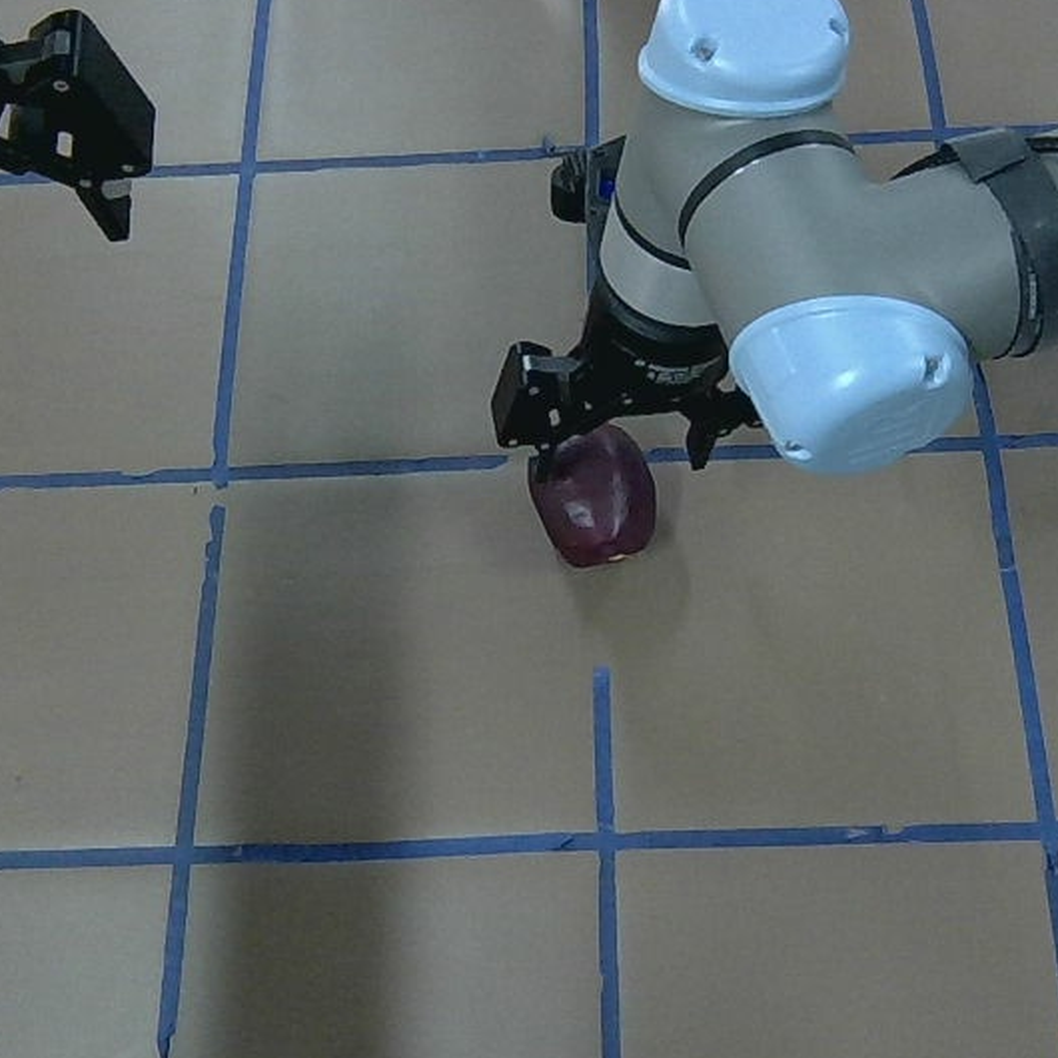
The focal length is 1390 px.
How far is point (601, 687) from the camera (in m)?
0.824
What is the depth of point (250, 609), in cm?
85.7
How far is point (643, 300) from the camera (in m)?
0.624
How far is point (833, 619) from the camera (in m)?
0.832
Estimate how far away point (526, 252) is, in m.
0.948
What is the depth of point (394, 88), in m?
1.016
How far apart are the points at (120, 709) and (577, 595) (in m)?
0.282
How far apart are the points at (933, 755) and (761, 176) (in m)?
0.419
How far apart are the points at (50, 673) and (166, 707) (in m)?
0.075
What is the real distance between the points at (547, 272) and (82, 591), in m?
0.365
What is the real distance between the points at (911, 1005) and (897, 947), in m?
0.030
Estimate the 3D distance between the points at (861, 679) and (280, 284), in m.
0.465
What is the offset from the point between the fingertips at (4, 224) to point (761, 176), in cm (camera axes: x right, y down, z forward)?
29.1, -1.0, -3.9
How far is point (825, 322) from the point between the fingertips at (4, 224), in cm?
32.0
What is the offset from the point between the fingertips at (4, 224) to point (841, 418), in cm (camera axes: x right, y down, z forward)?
31.5, 7.9, -6.3
